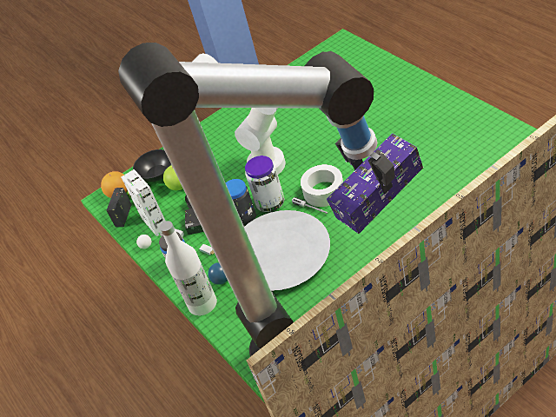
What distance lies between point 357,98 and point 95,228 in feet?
8.085

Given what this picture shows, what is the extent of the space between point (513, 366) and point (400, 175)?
46.17 inches

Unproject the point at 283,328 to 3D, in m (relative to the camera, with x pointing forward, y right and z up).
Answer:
(1.667, 0.012, -0.262)

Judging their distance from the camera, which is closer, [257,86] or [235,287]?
[257,86]

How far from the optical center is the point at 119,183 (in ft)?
7.338

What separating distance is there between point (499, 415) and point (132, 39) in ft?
10.319

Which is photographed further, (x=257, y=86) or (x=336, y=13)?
(x=336, y=13)

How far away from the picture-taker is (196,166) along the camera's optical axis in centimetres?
130.1

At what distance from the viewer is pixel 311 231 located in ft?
6.644

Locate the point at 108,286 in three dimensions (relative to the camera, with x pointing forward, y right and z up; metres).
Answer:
(3.321, -0.737, -0.337)

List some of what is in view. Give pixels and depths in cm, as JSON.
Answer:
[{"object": "box", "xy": [367, 188], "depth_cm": 156.3}, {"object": "bottle", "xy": [188, 273], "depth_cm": 180.5}]

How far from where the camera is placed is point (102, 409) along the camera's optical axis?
9.523 feet

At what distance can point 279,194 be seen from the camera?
2.089 metres

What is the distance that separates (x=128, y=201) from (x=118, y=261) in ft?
4.060

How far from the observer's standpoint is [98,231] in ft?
11.697

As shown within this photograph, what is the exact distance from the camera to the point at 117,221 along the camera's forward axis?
218.3 cm

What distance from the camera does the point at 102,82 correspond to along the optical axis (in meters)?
4.390
